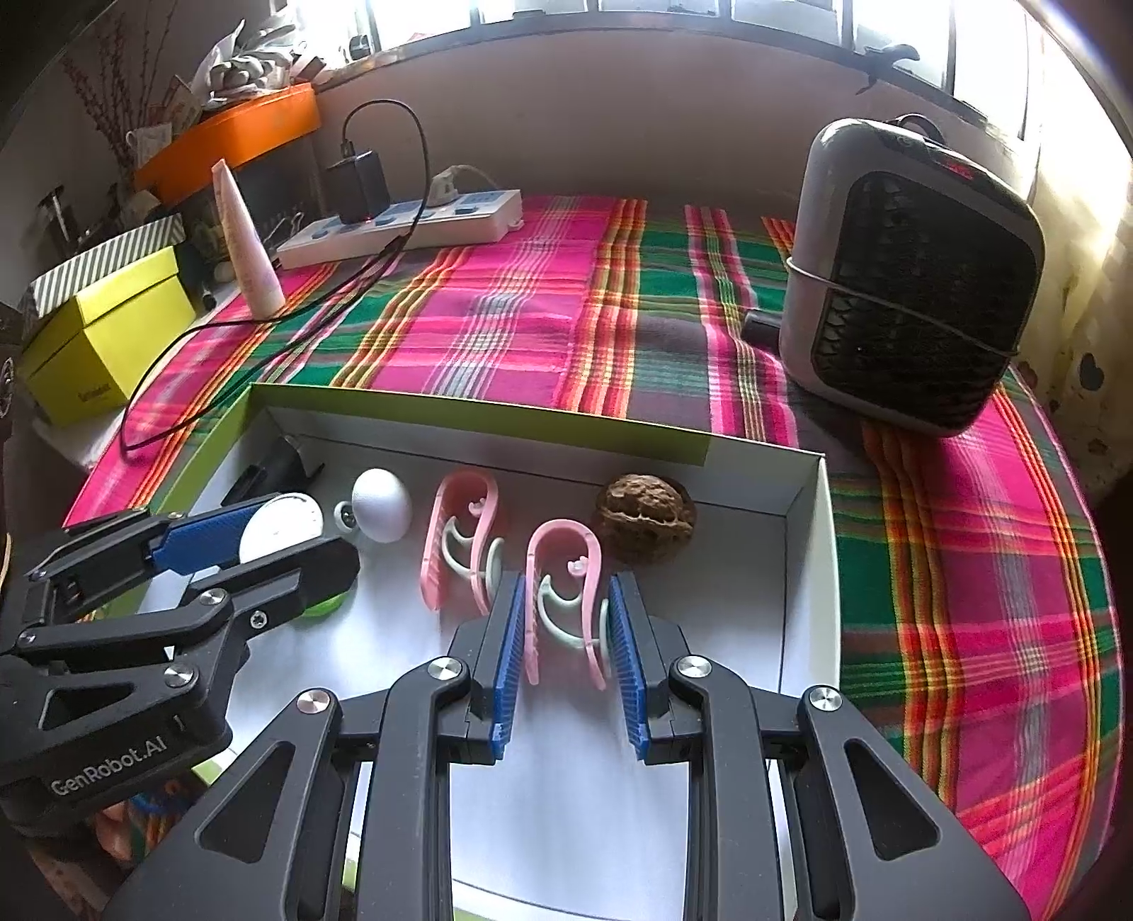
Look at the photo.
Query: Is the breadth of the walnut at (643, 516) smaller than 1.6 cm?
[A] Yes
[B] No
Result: [B]
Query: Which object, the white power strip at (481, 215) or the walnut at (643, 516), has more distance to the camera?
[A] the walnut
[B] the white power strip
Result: [B]
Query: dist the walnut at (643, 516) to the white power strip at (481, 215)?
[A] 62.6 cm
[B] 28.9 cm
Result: [B]
